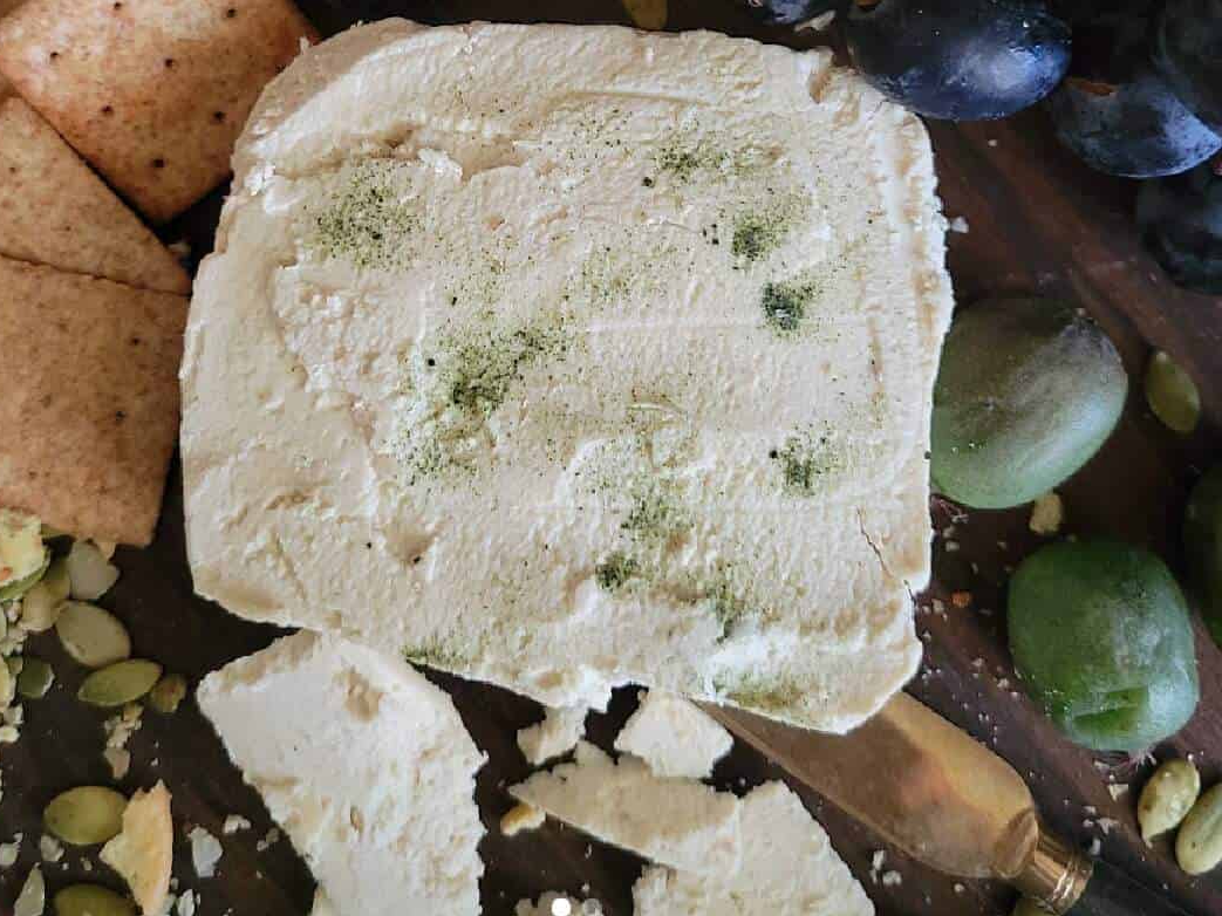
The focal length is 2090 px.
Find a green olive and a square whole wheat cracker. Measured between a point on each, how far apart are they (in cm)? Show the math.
Green olive: pixel (1021, 400), depth ≈ 25.2 cm
Square whole wheat cracker: pixel (1, 218), depth ≈ 27.0 cm
Gap in the image plane ≈ 13.0 cm
Depth gap = 27.0 − 25.2 = 1.8 cm
Distance = √(gap in the image plane² + depth gap²) = √(13.0² + 1.8²) = 13.1 cm
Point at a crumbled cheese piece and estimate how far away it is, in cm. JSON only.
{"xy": [641, 811], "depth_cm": 26.7}
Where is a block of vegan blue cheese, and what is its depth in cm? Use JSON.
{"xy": [573, 362], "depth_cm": 24.7}
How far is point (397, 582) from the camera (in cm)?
24.9
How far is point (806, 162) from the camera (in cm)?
25.0
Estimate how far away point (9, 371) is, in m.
0.268
